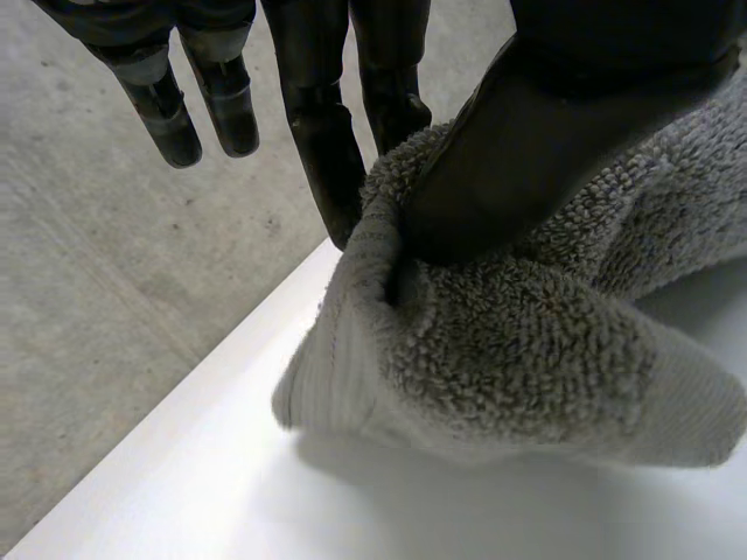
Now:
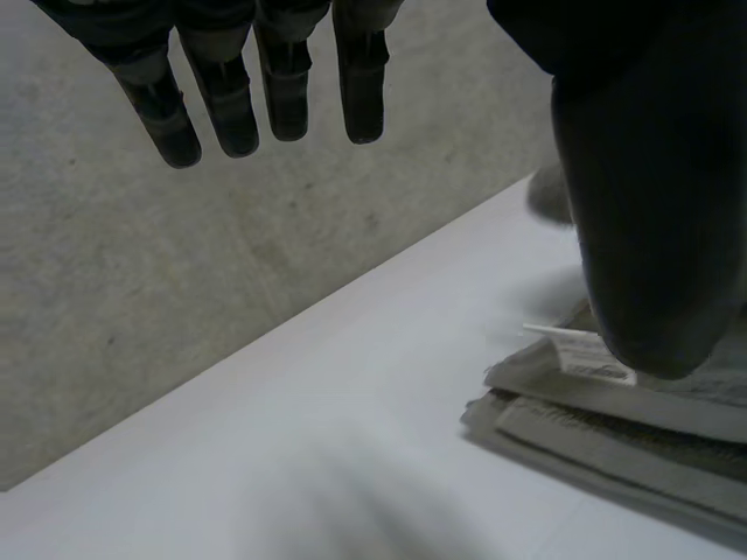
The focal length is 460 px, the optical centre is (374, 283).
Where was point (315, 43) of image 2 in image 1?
hidden
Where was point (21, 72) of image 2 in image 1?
out of view
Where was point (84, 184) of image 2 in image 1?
out of view
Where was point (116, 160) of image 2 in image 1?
out of view
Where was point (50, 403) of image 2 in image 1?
out of view
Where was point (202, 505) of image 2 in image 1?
out of view
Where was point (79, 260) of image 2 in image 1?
out of view
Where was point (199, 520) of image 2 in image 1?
out of view
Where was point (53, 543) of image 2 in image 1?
out of view
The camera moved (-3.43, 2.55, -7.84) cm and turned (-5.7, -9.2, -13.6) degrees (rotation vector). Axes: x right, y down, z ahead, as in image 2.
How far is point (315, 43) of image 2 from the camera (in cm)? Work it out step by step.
Same point in image 1: hidden, so can't triangulate
Depth ≈ 68.2 cm
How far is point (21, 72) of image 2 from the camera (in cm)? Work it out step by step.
Same point in image 1: out of view, so can't triangulate
Depth ≈ 52.6 cm
